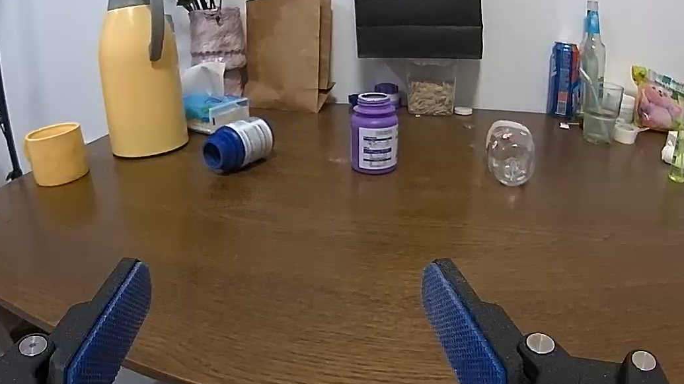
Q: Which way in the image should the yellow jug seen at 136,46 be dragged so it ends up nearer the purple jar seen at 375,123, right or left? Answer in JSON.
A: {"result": "right"}
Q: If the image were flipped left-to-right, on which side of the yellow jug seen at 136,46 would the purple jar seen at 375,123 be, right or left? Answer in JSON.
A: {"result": "left"}
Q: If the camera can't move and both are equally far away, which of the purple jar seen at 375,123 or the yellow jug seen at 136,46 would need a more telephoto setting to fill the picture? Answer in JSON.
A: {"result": "the purple jar"}
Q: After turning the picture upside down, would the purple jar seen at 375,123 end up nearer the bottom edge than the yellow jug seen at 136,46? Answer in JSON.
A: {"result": "no"}
